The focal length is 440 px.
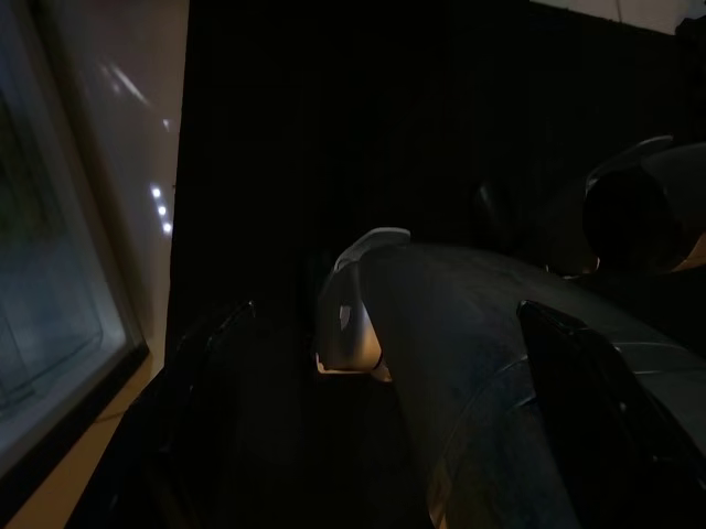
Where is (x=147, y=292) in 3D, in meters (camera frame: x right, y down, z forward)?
(-0.248, 0.025, 0.534)

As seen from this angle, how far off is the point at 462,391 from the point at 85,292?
1.577ft

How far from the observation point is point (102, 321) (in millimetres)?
501

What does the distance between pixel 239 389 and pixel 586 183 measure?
340 mm

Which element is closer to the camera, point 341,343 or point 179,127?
point 341,343

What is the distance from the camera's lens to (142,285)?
0.531 metres

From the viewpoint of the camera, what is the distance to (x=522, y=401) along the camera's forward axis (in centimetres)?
10.9

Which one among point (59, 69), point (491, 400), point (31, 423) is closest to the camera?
point (491, 400)

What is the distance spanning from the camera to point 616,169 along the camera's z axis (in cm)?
31.5

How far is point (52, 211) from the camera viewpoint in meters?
0.444

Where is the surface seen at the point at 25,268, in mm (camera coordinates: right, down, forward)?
(-302, -3, 406)

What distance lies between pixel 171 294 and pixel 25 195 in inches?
7.26

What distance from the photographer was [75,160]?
1.556 feet

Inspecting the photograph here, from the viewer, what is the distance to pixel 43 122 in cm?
43.4

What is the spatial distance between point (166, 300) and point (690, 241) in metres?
0.516

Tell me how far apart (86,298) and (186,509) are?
490 mm

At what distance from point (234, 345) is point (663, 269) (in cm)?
30.4

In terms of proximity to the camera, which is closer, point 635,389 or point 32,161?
point 635,389

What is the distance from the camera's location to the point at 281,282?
59.5 cm

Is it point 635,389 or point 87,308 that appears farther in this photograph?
point 87,308

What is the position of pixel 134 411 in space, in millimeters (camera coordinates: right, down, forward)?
(-35, 22, 71)

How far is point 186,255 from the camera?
546mm

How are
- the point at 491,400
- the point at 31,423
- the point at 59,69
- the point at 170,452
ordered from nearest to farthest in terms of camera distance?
the point at 170,452 < the point at 491,400 < the point at 31,423 < the point at 59,69
